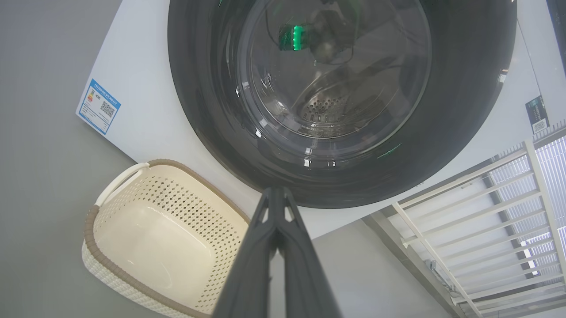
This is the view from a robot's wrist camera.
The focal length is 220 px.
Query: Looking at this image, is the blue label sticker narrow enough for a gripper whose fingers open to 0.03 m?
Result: no
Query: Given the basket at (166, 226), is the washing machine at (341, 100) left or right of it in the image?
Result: right
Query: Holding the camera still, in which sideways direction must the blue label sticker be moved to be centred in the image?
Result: right
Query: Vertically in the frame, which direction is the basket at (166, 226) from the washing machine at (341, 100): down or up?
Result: down
